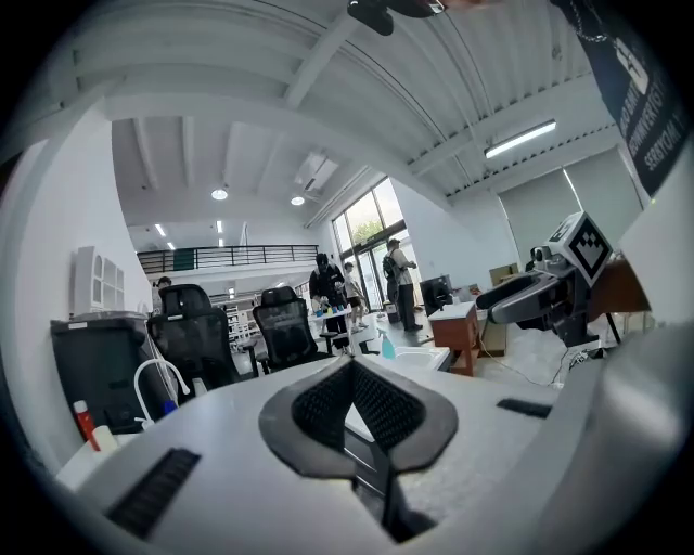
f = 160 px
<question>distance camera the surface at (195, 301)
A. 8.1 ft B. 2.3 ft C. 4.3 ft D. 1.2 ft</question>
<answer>B</answer>
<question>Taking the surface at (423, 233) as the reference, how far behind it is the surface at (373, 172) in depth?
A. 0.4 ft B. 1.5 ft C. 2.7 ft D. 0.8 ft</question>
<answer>C</answer>
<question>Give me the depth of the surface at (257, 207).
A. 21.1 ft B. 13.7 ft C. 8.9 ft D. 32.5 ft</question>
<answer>A</answer>
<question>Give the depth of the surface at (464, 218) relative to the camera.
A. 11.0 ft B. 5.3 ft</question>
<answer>A</answer>
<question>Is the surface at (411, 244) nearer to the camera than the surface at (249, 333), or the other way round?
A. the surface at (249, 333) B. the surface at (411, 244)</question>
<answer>B</answer>
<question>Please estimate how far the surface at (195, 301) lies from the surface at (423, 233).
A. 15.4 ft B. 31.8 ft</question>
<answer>A</answer>
